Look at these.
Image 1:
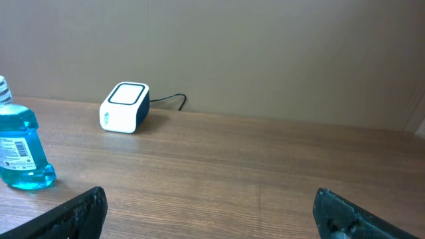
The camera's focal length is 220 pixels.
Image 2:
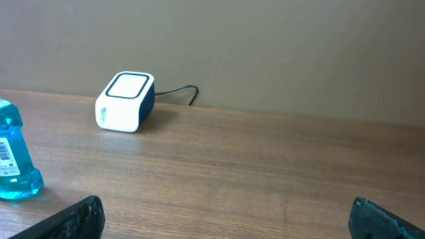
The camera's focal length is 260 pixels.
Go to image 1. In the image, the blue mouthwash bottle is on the left.
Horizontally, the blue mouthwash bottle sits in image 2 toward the left.
